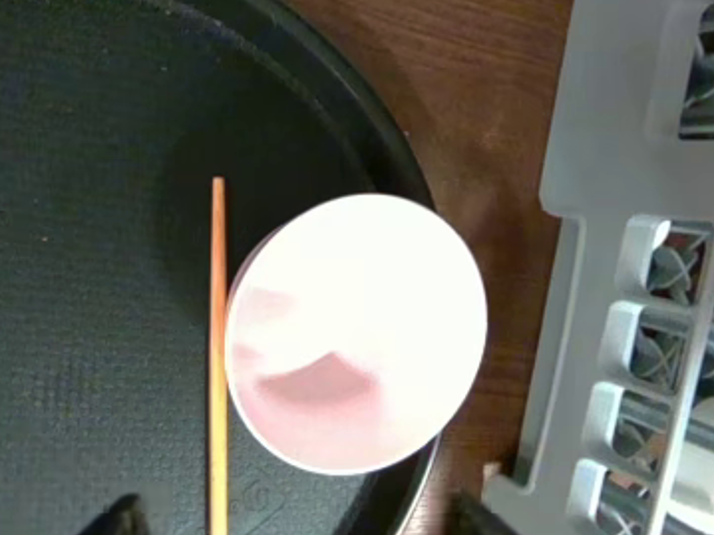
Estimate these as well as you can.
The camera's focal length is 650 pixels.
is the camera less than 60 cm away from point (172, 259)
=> yes
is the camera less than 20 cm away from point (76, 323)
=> no
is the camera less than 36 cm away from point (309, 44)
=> yes
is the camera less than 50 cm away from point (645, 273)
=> yes
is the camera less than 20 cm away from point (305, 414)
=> no
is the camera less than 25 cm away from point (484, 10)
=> no
